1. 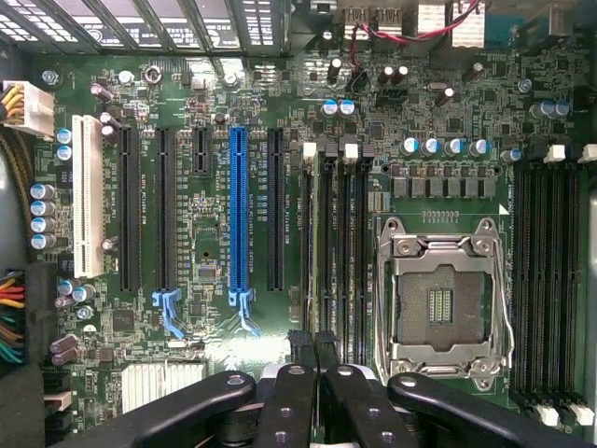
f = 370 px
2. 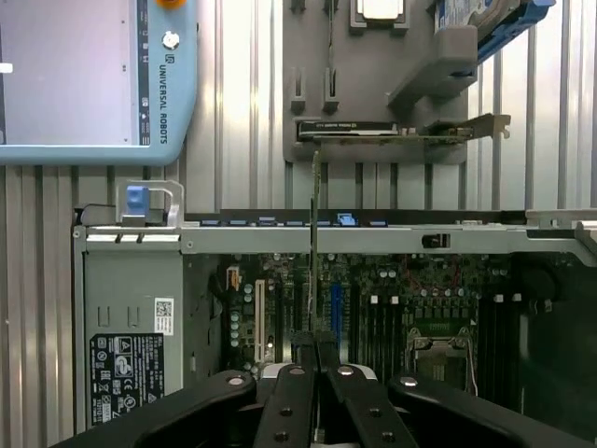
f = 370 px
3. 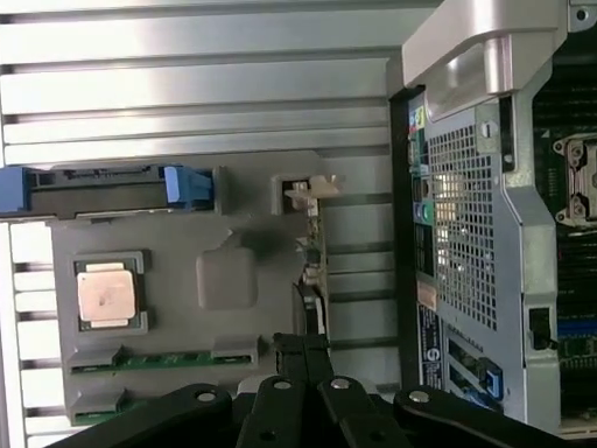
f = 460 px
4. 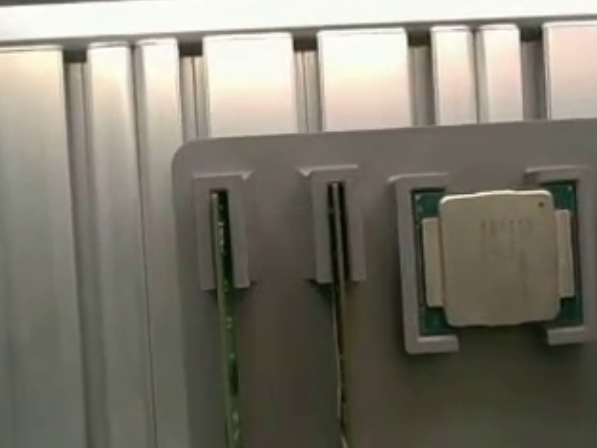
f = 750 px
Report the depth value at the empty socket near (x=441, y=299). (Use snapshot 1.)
21.2 centimetres
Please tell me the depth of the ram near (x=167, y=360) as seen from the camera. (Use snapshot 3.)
35.6 centimetres
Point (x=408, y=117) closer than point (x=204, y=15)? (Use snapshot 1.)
no
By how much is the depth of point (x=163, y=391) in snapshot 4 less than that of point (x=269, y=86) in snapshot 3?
11.2 centimetres
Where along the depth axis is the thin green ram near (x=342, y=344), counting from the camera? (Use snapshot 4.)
23.8 centimetres
